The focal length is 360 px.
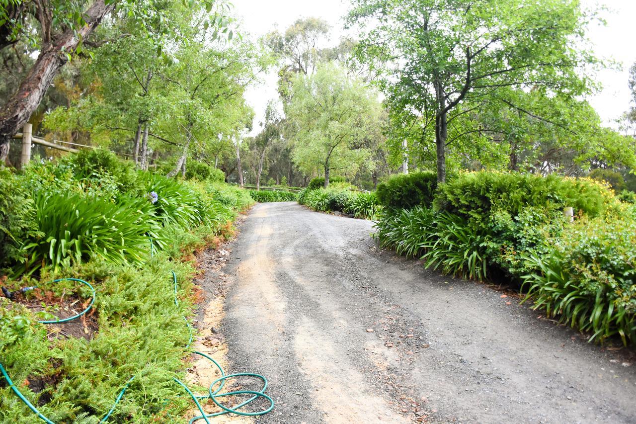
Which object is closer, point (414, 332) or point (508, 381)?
point (508, 381)

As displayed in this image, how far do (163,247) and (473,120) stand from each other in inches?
272

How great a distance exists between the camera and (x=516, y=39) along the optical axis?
6.19 m

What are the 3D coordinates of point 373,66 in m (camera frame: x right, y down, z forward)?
(1.19, -3.11, 7.73)

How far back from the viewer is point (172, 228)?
21.3 ft

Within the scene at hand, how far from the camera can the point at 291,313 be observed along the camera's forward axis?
15.6 feet

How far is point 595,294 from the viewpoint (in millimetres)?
3619

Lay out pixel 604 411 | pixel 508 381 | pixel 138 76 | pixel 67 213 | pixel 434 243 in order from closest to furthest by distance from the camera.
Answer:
pixel 604 411 → pixel 508 381 → pixel 67 213 → pixel 434 243 → pixel 138 76

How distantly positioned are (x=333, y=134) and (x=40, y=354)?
65.3 ft

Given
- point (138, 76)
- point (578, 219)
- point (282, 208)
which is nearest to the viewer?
point (578, 219)

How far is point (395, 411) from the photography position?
296 cm

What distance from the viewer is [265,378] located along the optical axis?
336cm

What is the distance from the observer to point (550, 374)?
10.6 feet

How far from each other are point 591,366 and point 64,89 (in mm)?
26284

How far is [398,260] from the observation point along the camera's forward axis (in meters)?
6.81

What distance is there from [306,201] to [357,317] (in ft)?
52.5

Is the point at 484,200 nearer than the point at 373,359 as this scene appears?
No

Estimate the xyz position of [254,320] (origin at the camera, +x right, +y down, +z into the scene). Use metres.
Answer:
(-0.81, 1.38, 4.60)

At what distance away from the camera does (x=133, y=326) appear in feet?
11.0

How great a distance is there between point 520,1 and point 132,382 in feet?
25.4

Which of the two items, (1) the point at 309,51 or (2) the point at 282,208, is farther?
(1) the point at 309,51

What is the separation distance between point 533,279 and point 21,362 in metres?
5.13

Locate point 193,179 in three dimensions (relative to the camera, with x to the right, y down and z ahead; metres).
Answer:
(-4.92, -1.27, 14.25)
